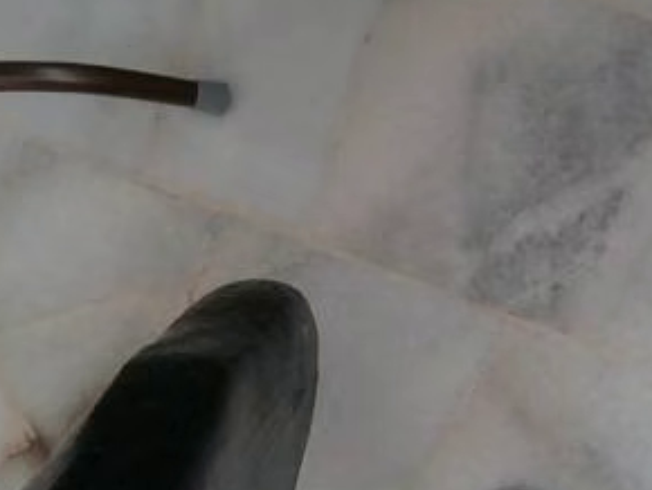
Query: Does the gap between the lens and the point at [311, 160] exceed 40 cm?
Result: yes
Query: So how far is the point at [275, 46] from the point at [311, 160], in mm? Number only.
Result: 105
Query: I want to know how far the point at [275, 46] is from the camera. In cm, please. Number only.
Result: 76.2
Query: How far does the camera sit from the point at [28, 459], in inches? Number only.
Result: 29.6
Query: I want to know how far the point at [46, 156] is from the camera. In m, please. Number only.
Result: 0.800
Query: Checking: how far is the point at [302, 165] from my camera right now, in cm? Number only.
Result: 73.3
